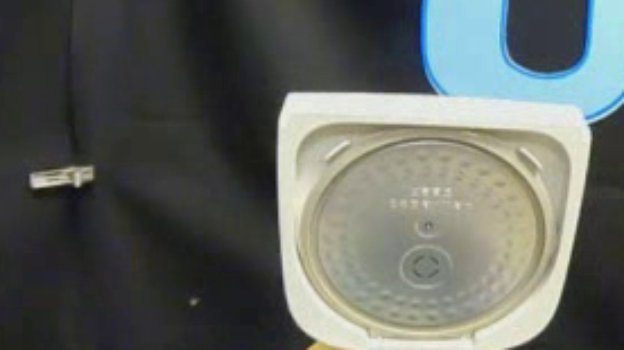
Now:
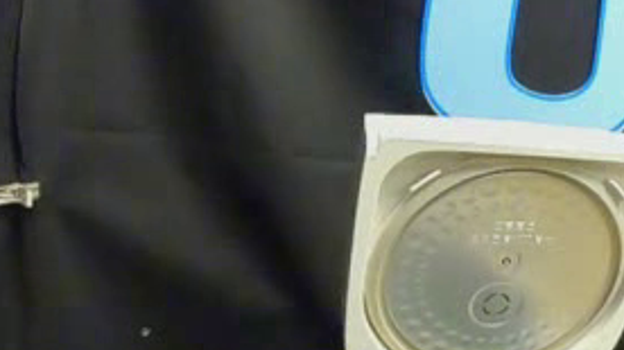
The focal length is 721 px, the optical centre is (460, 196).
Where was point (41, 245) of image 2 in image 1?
[96, 220]
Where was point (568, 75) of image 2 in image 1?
[563, 54]
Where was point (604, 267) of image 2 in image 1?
[530, 233]
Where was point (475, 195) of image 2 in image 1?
[388, 163]
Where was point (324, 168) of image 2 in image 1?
hidden
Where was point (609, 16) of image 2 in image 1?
out of view
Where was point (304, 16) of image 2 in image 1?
[317, 10]
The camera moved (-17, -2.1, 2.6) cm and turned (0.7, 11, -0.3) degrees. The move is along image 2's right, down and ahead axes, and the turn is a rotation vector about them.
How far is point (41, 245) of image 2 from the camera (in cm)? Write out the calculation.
Match in image 1: (96, 220)
Lens distortion: too large to triangulate
Estimated depth ~ 84.0 cm
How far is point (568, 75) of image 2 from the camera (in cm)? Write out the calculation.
Match in image 1: (563, 54)
Lens distortion: too large to triangulate
Estimated depth ~ 85.1 cm
